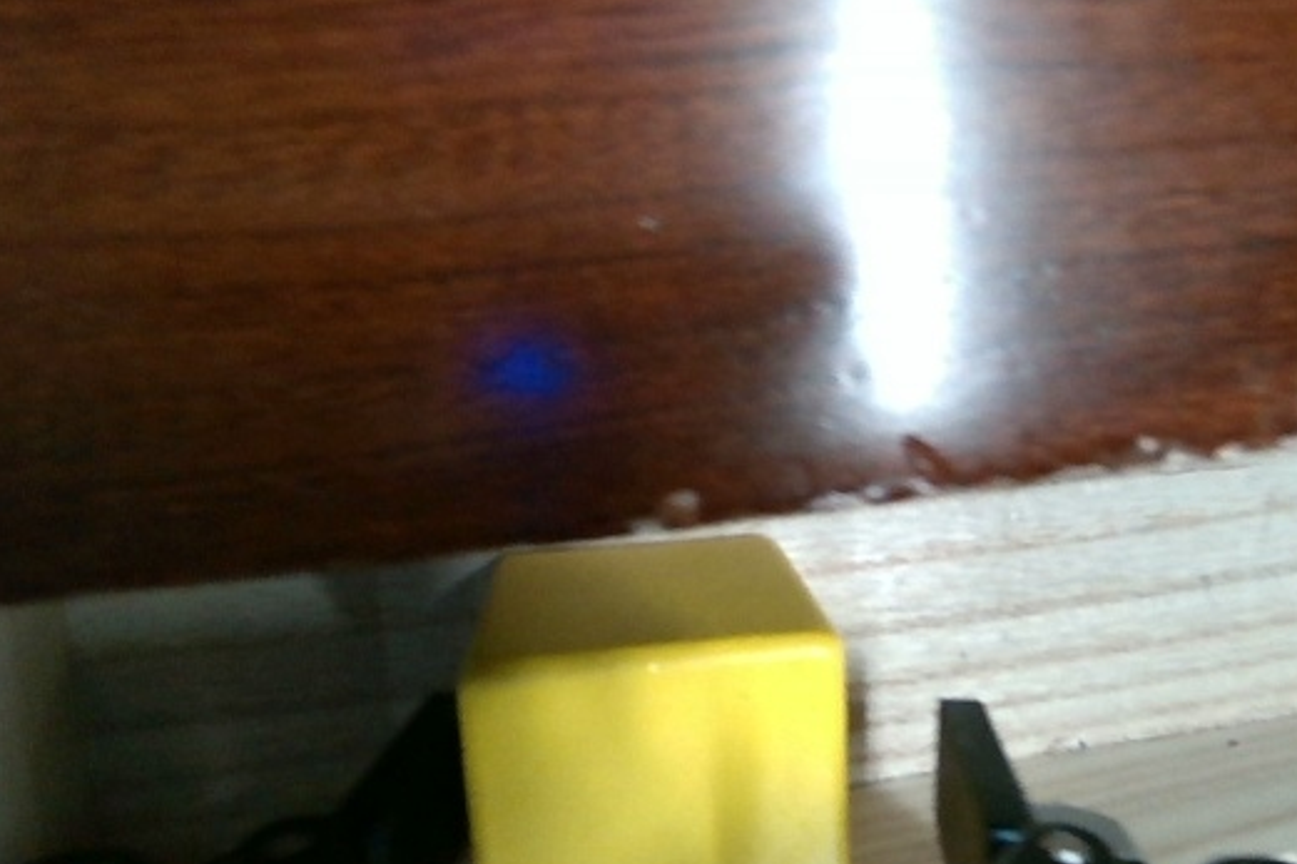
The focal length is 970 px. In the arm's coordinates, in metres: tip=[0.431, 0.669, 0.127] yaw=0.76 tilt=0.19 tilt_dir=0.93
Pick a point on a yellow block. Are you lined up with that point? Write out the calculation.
Yellow block: at (658, 780)
Spot straight below the gripper: (714, 738)
Offset right in the picture ≈ -0.013 m
Offset up in the picture ≈ 0.019 m, after correcting for the viewing angle (in raw pixels, the point is below the landing spot)
Picture right, in the arm's axes = (cos(yaw), sin(yaw)) = (cos(0.76), sin(0.76)) = (0.725, 0.689)
Picture up, in the arm's axes = (-sin(yaw), cos(yaw)) = (-0.689, 0.725)
Move = offset right × picture right + offset up × picture up = -0.013 × (0.725, 0.689) + 0.019 × (-0.689, 0.725) = (-0.023, 0.005) m
New position = tip + move = (0.431, 0.669) + (-0.023, 0.005) = (0.408, 0.674) m
Distance to move = √((-0.023)² + 0.005²) = 0.024 m
Lined up (within 0.02 m)? 0.024 ≥ 0.02, so no
